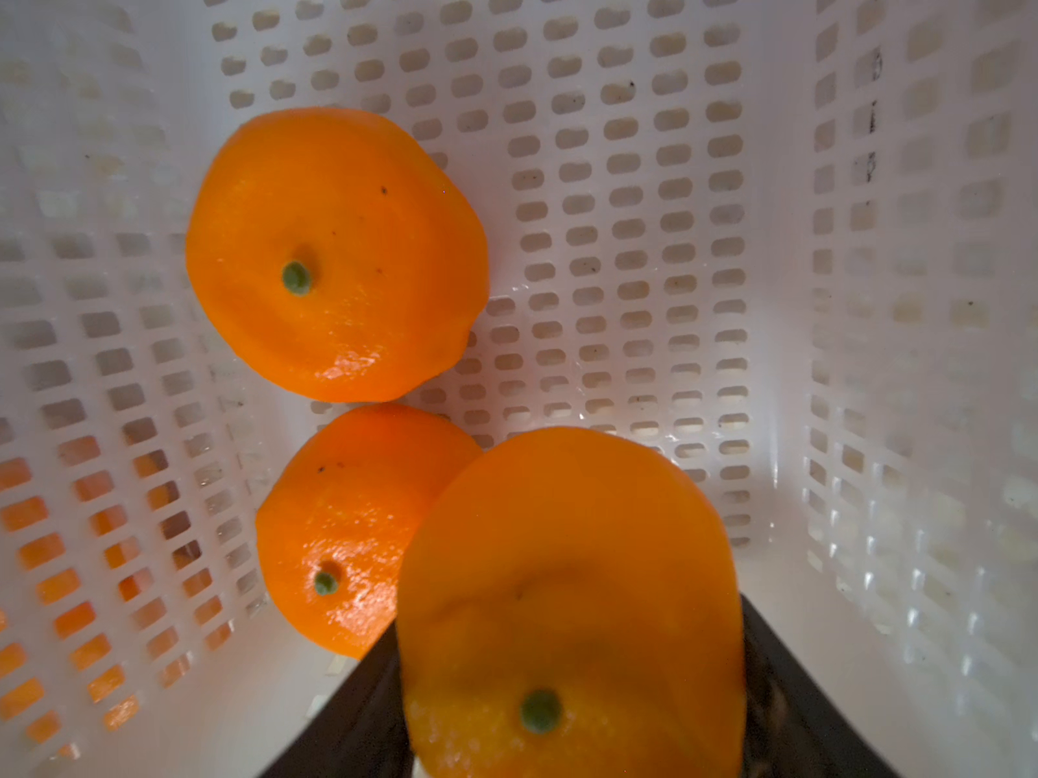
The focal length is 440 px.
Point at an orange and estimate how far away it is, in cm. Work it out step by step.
Location: (340, 252)
Edge pixels: (233, 348), (436, 165)
Size in pixels = √((436 - 233)² + (348 - 165)²) = 273 px
True size ≈ 7.2 cm
Depth = focal length × true size / size in pixels = 440 × 7.2 / 273 = 11.6 cm
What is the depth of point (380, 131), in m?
0.114
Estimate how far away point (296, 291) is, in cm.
10.7
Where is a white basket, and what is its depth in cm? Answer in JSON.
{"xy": [828, 220], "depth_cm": 12.7}
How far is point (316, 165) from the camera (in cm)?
10.4
